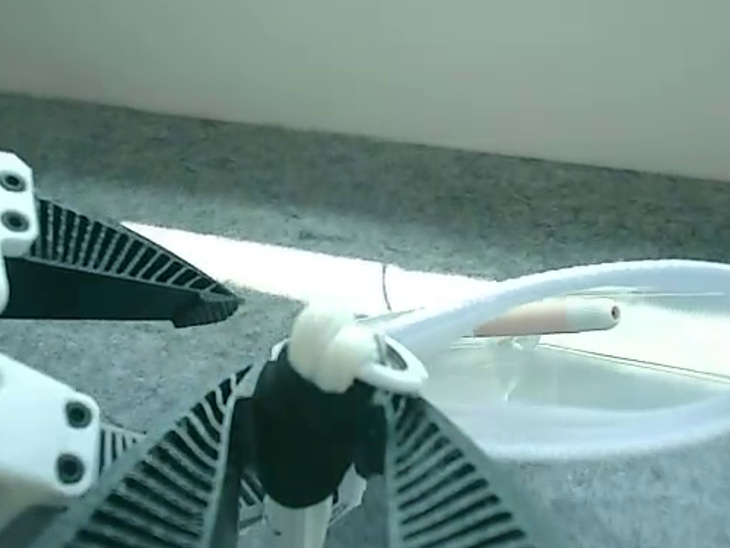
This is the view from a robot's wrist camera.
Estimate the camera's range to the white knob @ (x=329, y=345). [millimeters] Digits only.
110
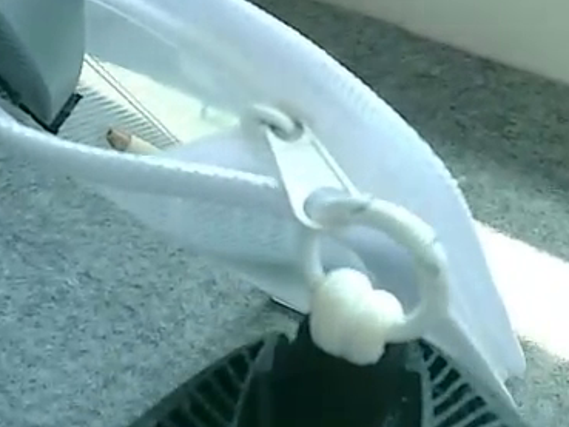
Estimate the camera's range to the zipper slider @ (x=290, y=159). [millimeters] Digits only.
124
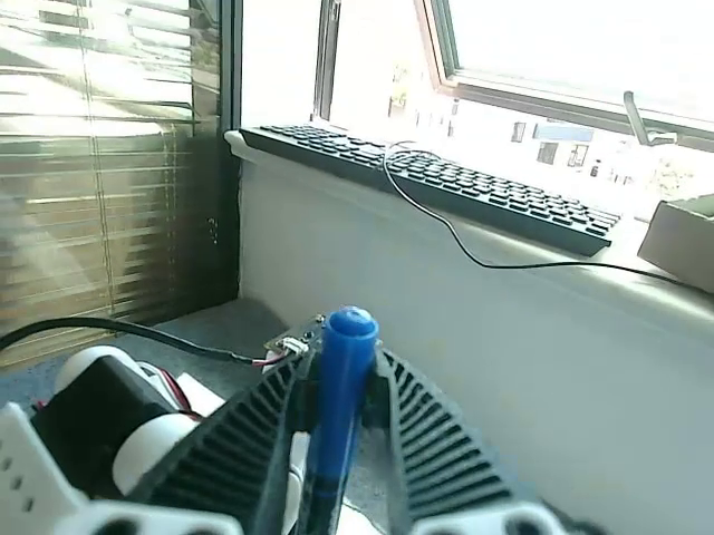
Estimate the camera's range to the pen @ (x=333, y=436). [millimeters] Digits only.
124
